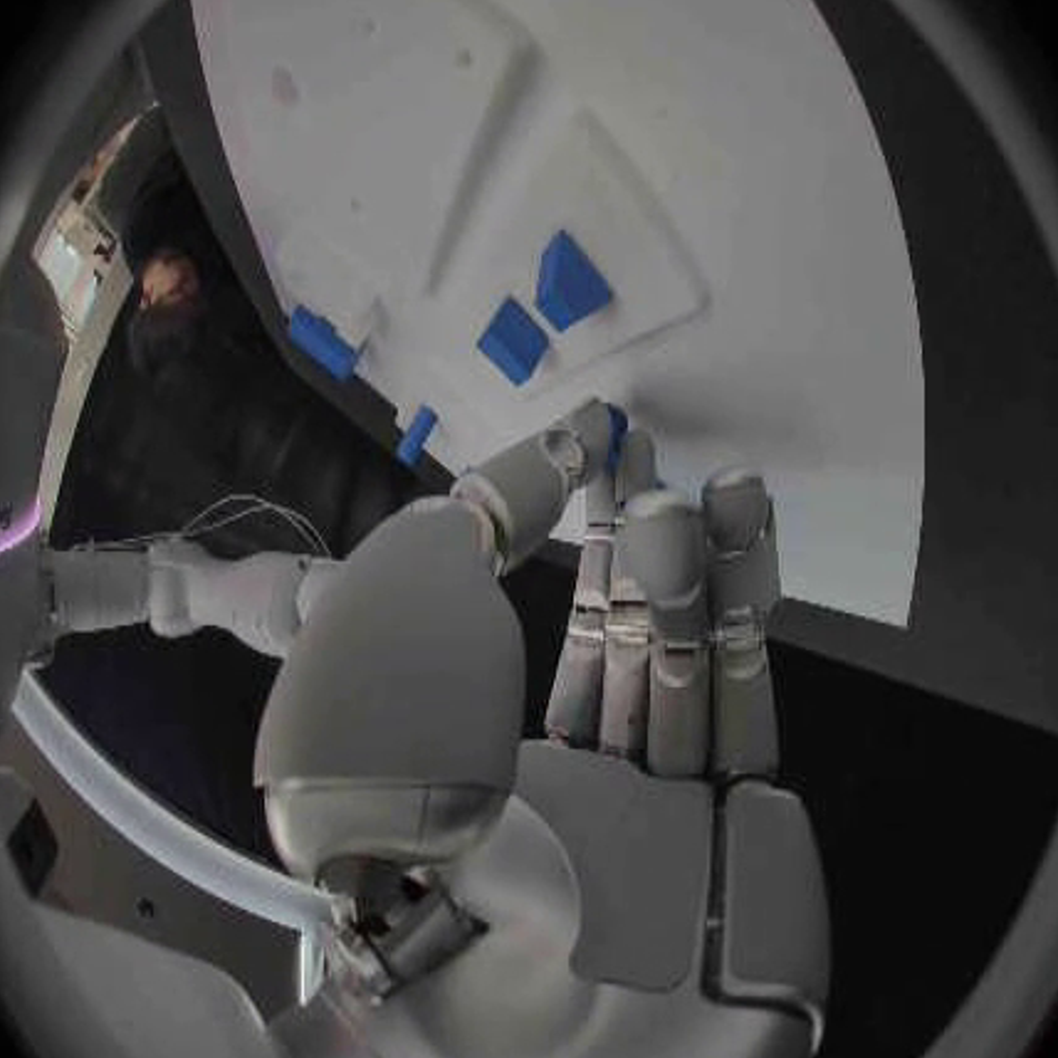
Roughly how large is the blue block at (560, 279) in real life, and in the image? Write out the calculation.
Actual size ~ 1.8 cm
Opposite edges: (542, 257), (589, 315)
Size in pixels = sqrt((589 - 542)**2 + (315 - 257)**2) = 75 px
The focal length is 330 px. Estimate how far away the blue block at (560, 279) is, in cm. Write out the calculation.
Distance from the camera = focal length * actual size / size in pixels = 330 * 1.8 / 75 = 7.9 cm
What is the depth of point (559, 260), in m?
0.08
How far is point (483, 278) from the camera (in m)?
0.11
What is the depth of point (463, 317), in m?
0.14
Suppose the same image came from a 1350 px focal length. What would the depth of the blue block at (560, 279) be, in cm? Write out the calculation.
Distance from the camera = focal length * actual size / size in pixels = 1350 * 1.8 / 75 = 32.4 cm
